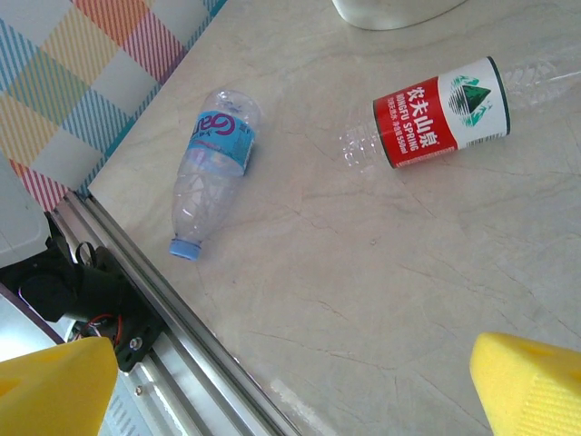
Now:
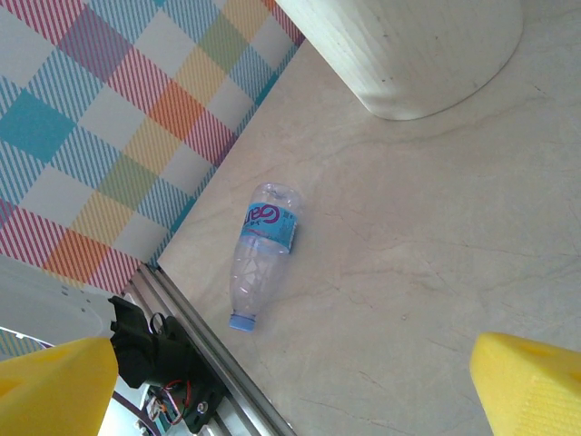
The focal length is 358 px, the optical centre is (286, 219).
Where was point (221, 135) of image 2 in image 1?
[168, 47]
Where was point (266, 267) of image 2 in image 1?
[216, 189]
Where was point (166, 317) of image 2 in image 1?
[96, 247]
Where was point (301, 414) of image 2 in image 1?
[250, 348]
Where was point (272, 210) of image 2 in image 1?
[227, 120]
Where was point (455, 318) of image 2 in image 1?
[430, 242]
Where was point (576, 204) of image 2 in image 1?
[574, 119]
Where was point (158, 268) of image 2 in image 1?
[89, 196]
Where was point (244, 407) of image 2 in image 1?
[184, 342]
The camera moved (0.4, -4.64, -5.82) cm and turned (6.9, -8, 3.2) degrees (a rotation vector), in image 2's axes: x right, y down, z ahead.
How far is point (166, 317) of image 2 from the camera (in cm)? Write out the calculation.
Match in image 1: (96, 247)
Lens distortion: small
Corrected for the turn = (96, 247) rotated by (-6.9, 8, -3.2) degrees = (156, 297)
Shift in y = 297 - 317 = -20 px
Pixels from centre = 297 - 219 = 78 px
Depth = (focal length * move down - pixels from centre * move ahead) / shift = (358 * (-4.64) - 78 * (-5.82)) / (-20) = (-1661.12 - (-453.96)) / (-20) = -1207.16 / (-20) = 60.4 cm
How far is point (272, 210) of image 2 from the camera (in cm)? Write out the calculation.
Match in image 1: (227, 120)
Lens distortion: small
Corrected for the turn = (227, 120) rotated by (-6.9, 8, -3.2) degrees = (274, 168)
Shift in y = 168 - 210 = -42 px
Pixels from centre = 168 - 219 = -51 px
Depth = (focal length * move down - pixels from centre * move ahead) / shift = (358 * (-4.64) - (-51) * (-5.82)) / (-42) = (-1661.12 - 296.82) / (-42) = -1957.94 / (-42) = 46.6 cm
